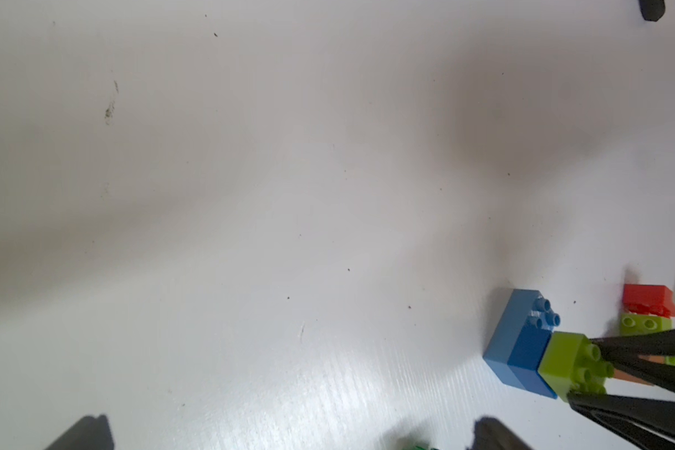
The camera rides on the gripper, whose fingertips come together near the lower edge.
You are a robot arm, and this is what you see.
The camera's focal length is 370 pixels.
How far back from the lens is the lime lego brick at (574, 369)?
23.5 centimetres
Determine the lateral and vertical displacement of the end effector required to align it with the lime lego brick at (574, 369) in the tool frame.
Right: 18.0 centimetres / down: 9.4 centimetres
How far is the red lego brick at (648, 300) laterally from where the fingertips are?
Right: 34.2 centimetres
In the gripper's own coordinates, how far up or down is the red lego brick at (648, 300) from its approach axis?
Down: 13.1 centimetres
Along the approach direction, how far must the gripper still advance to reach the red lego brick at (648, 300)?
22.3 centimetres
